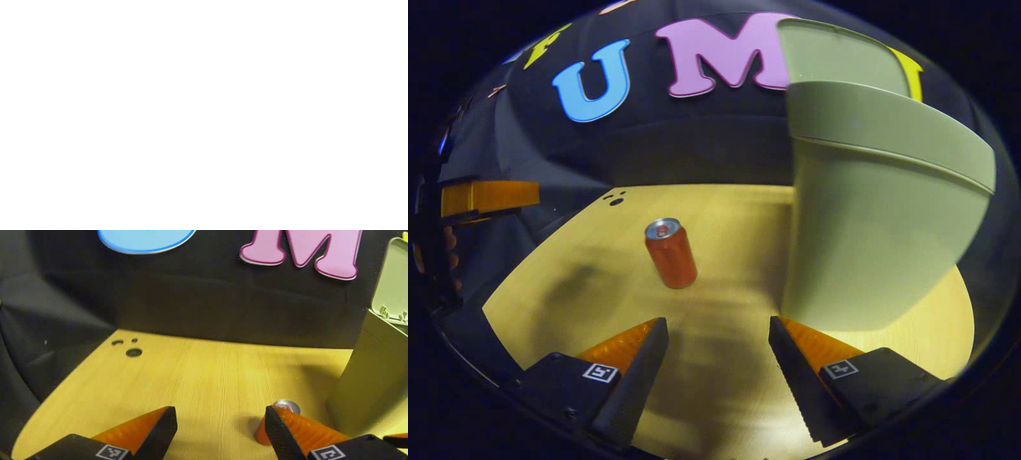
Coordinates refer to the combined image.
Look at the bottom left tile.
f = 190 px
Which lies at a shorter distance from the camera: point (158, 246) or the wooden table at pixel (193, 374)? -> Point (158, 246) is in front.
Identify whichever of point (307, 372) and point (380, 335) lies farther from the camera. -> The farther one is point (307, 372).
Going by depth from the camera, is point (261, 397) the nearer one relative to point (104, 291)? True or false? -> True
